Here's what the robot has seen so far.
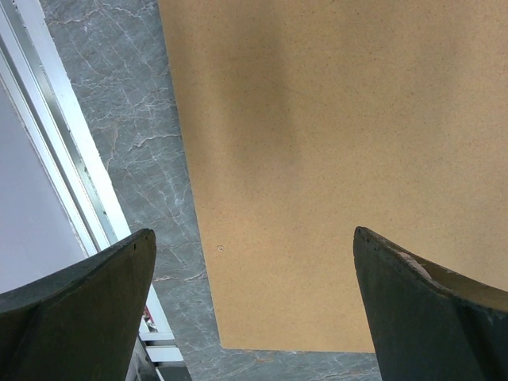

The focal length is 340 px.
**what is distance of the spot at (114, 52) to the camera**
184 mm

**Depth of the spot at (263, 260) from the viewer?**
235 mm

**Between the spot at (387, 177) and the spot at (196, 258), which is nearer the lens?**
the spot at (387, 177)

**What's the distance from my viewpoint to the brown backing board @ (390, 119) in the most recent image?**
183 mm

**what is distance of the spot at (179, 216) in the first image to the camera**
228 mm

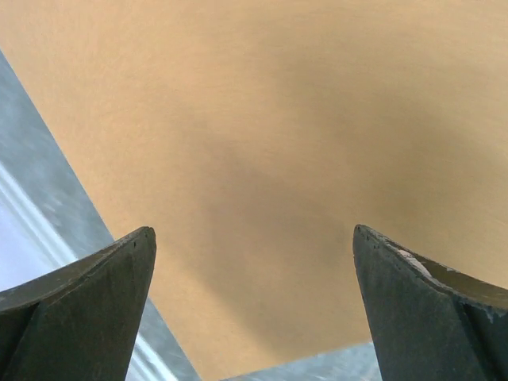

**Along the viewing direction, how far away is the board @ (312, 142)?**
160 mm

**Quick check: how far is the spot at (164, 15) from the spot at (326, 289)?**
169 mm

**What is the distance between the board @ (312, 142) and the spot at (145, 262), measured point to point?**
90 mm

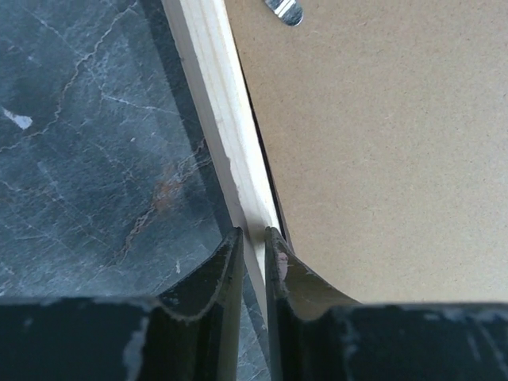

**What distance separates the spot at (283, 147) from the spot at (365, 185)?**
50 mm

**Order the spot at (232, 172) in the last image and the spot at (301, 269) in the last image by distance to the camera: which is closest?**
the spot at (301, 269) in the last image

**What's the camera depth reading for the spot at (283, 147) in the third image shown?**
148 mm

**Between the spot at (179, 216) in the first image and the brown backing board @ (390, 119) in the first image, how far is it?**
143 mm

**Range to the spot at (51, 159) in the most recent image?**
119 mm

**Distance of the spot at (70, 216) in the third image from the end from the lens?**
294 mm

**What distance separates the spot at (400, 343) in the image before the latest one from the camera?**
100 mm

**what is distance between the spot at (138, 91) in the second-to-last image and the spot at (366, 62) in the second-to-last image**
133 mm

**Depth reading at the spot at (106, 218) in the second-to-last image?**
245 mm

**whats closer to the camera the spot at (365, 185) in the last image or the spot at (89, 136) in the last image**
the spot at (89, 136) in the last image

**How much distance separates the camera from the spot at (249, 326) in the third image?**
191 mm

